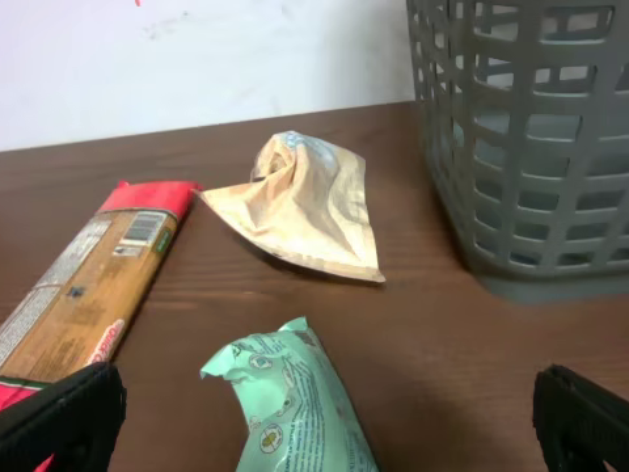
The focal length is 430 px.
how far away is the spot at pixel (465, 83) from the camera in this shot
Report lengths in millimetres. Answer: 225 mm
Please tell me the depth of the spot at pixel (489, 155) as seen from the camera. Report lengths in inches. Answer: 9.8 in
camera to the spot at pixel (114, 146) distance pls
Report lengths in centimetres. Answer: 60.6 cm
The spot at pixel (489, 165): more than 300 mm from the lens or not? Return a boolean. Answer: false
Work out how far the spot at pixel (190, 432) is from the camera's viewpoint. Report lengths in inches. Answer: 10.1 in
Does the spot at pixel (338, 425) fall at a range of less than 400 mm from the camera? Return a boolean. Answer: true
